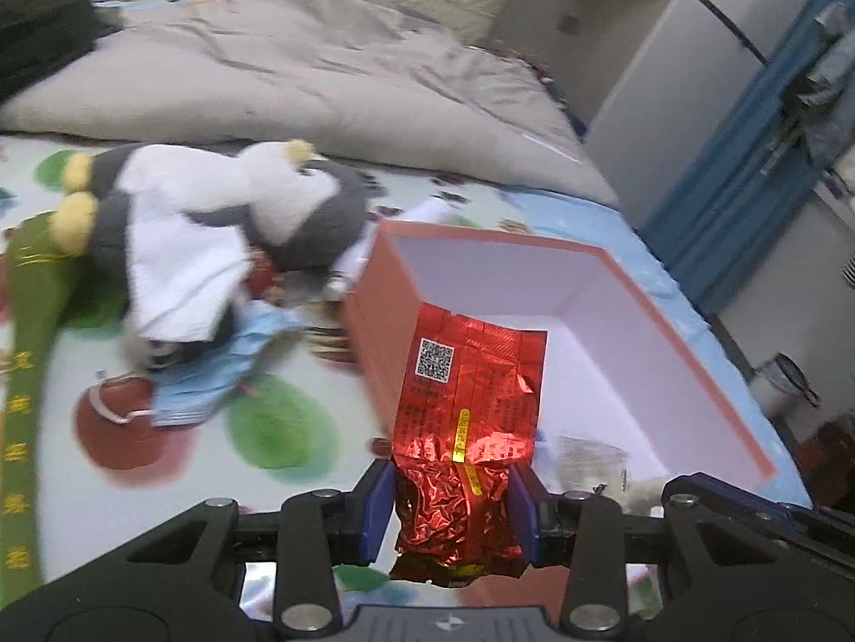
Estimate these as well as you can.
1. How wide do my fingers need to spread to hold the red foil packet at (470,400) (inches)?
Something like 2 inches.
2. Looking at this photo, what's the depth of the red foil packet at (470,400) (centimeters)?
Approximately 17 centimeters.
